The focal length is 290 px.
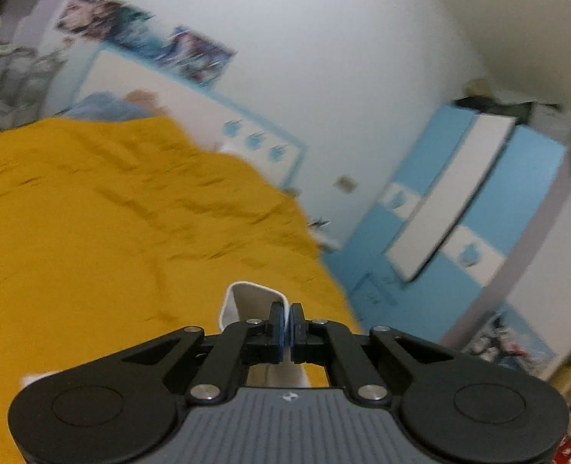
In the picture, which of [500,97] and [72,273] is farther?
[500,97]

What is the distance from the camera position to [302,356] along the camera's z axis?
0.104 meters

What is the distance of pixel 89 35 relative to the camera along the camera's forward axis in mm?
1168

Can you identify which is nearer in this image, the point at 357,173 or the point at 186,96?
the point at 186,96

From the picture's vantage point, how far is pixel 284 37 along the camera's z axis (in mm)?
1554

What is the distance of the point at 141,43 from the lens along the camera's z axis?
132.9 centimetres

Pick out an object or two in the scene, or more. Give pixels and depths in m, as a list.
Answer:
- bed (97, 223): 0.651 m

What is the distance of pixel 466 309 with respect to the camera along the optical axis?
132.7 centimetres

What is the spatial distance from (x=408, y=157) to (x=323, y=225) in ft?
3.075

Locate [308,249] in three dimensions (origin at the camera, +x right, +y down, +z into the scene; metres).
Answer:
(0.112, 0.087, 1.404)

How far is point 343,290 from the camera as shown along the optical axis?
2243 millimetres

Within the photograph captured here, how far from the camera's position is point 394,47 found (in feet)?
5.627

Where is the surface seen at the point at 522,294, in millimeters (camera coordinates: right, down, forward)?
(1587, 400, 1390)

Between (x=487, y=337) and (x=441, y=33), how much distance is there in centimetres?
235.8

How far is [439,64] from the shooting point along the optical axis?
1835 millimetres

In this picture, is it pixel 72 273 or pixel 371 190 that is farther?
pixel 371 190

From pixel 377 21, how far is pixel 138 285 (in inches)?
86.30

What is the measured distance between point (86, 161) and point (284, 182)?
1.326 m
